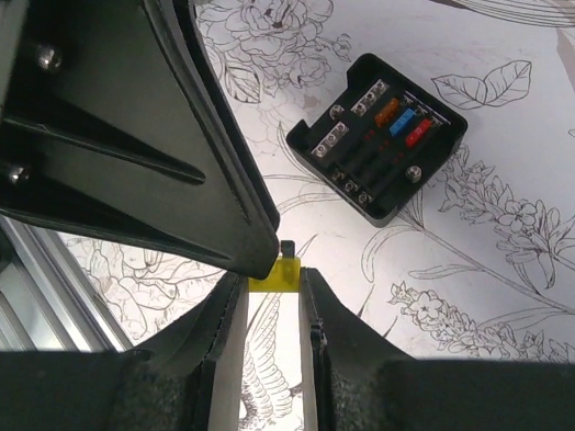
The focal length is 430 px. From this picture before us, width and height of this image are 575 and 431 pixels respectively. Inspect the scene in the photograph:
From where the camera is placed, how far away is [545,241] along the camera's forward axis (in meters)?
0.28

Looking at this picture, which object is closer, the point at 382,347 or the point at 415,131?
the point at 382,347

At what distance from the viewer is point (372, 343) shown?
0.08 m

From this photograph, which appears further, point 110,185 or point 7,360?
point 110,185

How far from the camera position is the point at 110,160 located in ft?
0.38

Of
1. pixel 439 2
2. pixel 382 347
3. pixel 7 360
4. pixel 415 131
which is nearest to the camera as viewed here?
pixel 7 360

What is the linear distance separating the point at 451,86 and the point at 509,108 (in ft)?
0.14

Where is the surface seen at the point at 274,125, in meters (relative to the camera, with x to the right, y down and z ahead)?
(-0.010, -0.070, 0.339)

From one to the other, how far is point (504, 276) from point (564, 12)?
192 millimetres

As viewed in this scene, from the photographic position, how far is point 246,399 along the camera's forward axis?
0.30 metres

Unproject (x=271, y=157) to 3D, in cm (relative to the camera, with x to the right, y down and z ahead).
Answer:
(-1.2, -4.5, 33.4)

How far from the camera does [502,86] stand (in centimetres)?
30.6

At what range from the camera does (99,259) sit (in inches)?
13.73

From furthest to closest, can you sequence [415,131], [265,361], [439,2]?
[439,2] → [265,361] → [415,131]

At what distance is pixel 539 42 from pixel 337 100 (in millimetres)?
146

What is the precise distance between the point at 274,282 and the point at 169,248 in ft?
0.13

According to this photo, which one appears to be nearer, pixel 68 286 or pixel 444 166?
pixel 444 166

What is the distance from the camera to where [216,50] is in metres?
0.37

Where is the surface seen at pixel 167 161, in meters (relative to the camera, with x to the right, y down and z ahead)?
(-0.033, -0.015, 0.117)

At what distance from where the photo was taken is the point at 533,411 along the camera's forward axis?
0.104 feet

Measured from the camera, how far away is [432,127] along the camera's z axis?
11.05 inches

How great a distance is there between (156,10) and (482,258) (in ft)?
0.83

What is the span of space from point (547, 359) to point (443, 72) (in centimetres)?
20.4
